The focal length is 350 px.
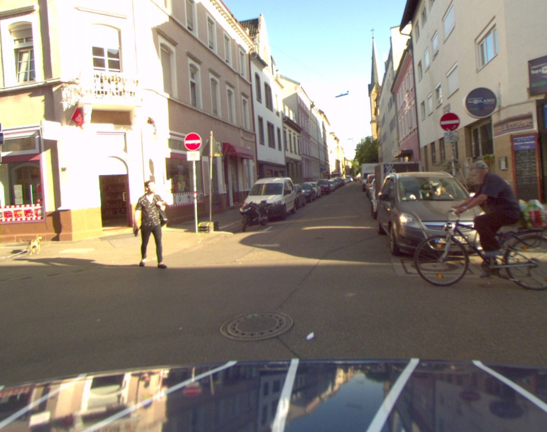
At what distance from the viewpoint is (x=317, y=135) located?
62.3m

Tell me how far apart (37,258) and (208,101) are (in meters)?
10.8

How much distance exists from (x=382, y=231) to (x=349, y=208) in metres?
9.12

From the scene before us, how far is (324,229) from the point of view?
1106cm

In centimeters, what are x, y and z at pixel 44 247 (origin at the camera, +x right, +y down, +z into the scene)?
(-707, 92, 1165)

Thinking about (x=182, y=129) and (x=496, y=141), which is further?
(x=182, y=129)

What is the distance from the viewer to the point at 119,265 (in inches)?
337

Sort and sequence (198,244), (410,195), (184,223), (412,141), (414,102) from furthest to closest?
1. (412,141)
2. (414,102)
3. (184,223)
4. (198,244)
5. (410,195)

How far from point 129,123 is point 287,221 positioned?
7.17 m

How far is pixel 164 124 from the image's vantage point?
13709 mm

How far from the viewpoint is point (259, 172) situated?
2593cm

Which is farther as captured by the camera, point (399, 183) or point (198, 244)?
point (198, 244)

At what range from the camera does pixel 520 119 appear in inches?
383

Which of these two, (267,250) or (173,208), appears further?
(173,208)

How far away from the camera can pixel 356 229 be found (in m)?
10.6

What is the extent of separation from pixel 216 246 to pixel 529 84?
10188 mm

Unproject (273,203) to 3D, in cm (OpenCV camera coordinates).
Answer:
(2, -54, 1458)

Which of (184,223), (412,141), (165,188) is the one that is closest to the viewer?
(165,188)

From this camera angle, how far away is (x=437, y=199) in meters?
7.59

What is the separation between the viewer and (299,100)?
1917 inches

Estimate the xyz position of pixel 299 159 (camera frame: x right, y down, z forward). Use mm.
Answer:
(3213, -6754, 41732)

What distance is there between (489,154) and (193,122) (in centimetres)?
1308

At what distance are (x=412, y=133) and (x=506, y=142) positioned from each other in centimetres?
2006
